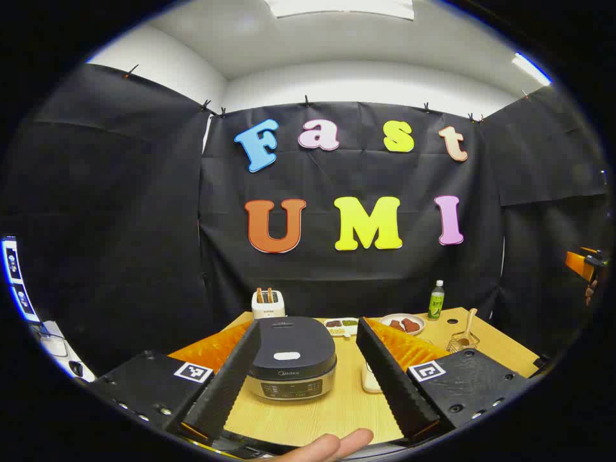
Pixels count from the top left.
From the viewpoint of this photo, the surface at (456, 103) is 36.9 in away.
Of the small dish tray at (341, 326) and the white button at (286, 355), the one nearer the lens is the white button.
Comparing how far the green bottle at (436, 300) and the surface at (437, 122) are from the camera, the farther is the surface at (437, 122).
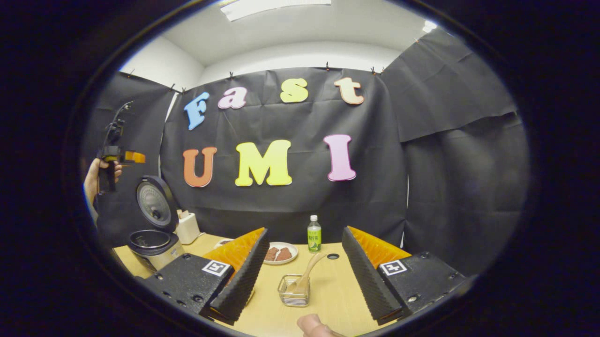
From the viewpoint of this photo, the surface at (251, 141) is 36.4 in away.
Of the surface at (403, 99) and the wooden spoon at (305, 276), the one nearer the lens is the wooden spoon at (305, 276).
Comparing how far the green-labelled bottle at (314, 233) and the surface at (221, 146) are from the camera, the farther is the surface at (221, 146).
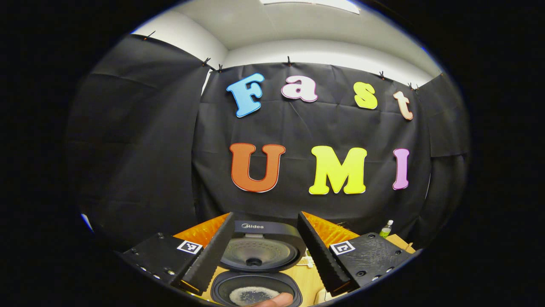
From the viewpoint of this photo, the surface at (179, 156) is 26.4 in away.
